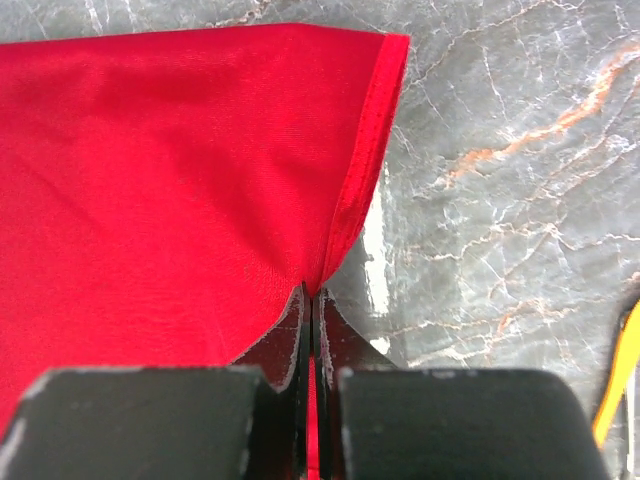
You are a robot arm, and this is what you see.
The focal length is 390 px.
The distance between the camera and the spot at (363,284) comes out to 0.202 meters.
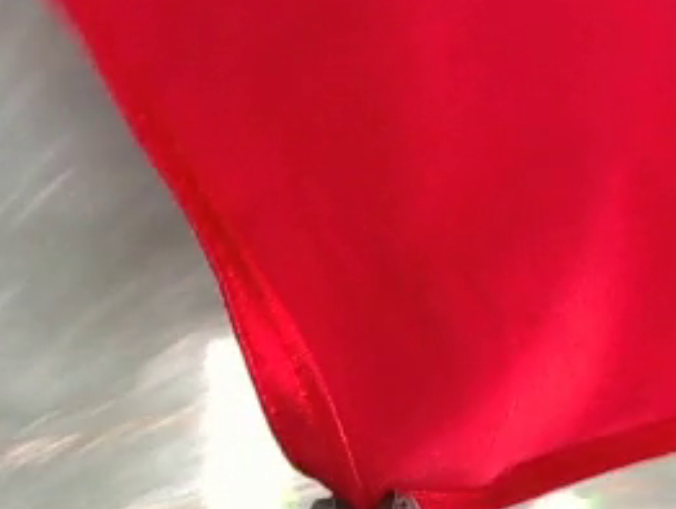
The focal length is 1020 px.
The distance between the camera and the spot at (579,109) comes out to 0.258 meters.
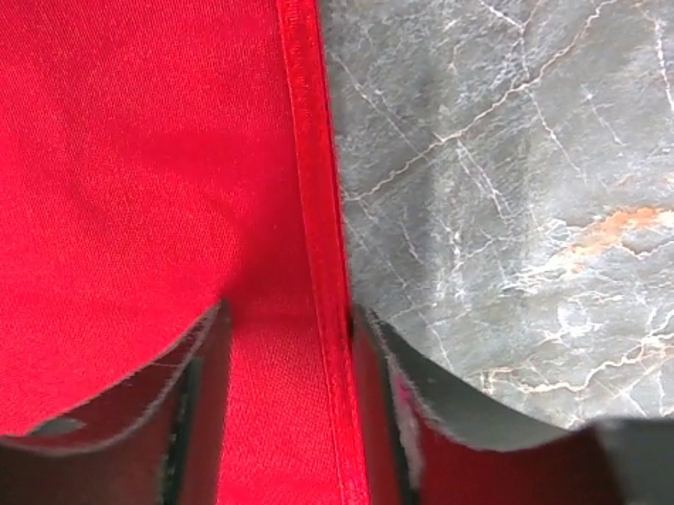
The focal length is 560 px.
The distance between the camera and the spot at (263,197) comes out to 0.138 meters.
